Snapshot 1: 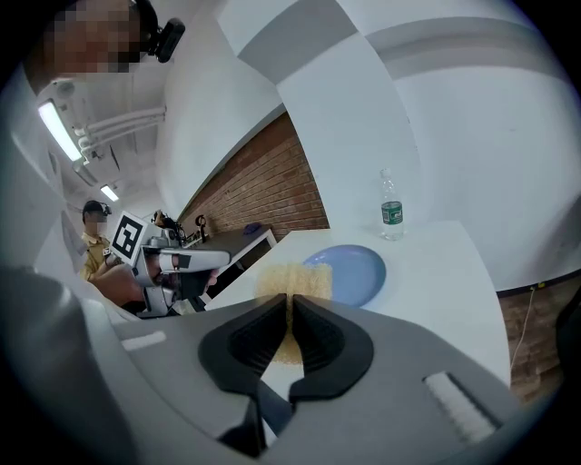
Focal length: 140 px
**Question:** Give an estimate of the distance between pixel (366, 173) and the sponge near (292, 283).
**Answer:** Around 50.6 centimeters, point to point.

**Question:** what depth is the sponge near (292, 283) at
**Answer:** Its depth is about 11.8 centimeters.

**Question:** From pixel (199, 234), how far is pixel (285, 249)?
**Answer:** Roughly 199.1 centimeters in a straight line.

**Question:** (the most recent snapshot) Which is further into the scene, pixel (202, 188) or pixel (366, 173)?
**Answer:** I think pixel (202, 188).

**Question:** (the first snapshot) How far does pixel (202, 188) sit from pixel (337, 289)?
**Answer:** That's roughly 196.3 centimeters.

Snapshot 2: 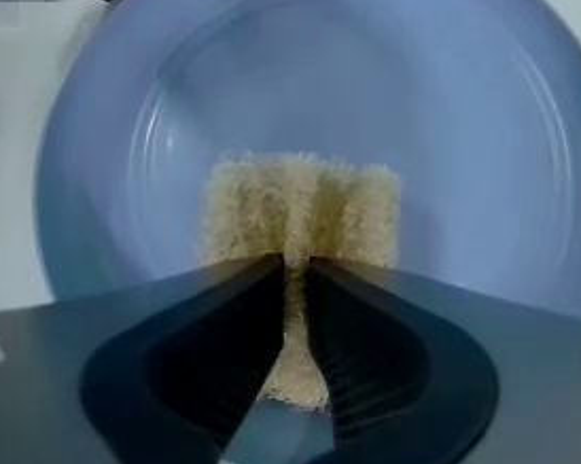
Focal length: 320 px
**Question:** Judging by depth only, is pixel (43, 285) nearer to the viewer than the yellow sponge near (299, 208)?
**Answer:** No

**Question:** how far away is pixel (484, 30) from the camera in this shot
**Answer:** Approximately 12.4 centimeters.

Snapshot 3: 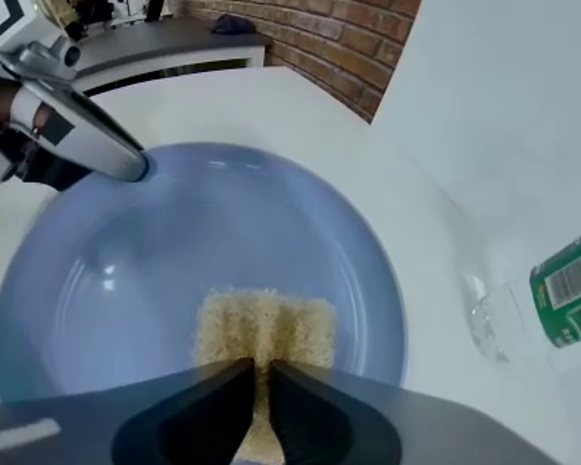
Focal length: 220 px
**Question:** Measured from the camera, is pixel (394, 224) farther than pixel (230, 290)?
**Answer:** Yes

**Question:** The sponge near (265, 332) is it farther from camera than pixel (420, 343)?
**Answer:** No

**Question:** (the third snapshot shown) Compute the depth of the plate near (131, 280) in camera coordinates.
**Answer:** Roughly 12.9 centimeters.

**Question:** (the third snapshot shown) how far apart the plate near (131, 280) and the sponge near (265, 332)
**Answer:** Around 10.1 centimeters.

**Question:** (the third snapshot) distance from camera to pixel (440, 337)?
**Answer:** It's 15.3 centimeters away.

